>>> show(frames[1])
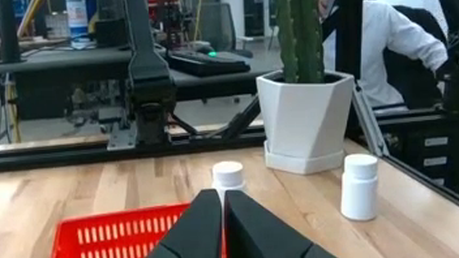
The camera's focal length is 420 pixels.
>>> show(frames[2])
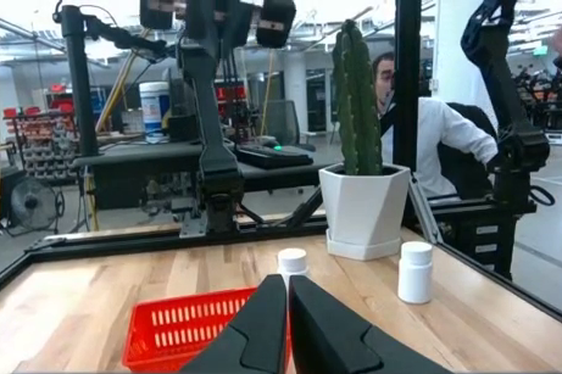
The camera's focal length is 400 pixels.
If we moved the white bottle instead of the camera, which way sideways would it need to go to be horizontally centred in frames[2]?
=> Left
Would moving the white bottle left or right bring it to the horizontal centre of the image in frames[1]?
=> Left
